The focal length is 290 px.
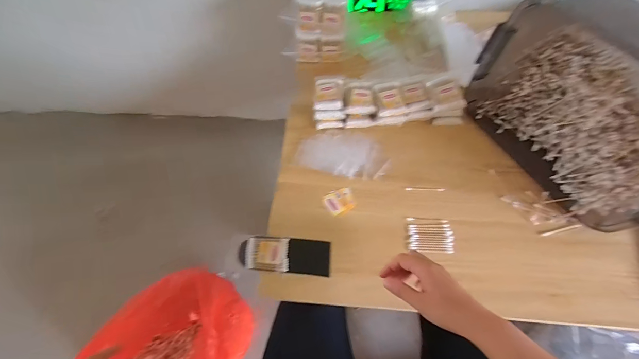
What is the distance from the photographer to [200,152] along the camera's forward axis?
5.656ft

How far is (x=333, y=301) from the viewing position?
1.587ft

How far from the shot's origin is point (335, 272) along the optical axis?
514 millimetres

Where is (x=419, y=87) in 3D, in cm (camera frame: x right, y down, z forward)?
(21.1, -19.5, 62.3)

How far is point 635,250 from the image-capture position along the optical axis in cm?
50.0

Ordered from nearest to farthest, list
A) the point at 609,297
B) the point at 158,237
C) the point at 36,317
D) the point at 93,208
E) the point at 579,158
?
the point at 609,297
the point at 579,158
the point at 36,317
the point at 93,208
the point at 158,237

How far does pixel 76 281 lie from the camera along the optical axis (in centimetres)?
115.9

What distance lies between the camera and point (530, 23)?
598 mm

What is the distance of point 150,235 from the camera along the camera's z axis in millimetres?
1475

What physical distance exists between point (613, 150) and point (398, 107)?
370 millimetres

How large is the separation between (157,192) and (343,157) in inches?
51.69

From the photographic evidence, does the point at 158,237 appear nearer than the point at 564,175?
No

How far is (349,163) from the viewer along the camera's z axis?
603mm

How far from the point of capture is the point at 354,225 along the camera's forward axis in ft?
1.81

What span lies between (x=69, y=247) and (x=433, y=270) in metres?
1.41

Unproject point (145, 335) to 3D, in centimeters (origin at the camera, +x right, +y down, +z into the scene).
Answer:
(-46.9, 41.9, 79.1)

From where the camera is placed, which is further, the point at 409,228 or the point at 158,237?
the point at 158,237

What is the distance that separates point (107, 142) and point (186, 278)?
935 millimetres

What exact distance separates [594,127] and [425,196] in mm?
310

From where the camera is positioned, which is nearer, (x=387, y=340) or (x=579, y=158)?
(x=579, y=158)

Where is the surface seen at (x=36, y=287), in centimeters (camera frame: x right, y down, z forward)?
(-99.8, 38.1, 103.9)

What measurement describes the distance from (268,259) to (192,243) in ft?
4.15

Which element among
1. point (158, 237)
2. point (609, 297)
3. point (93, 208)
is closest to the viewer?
point (609, 297)
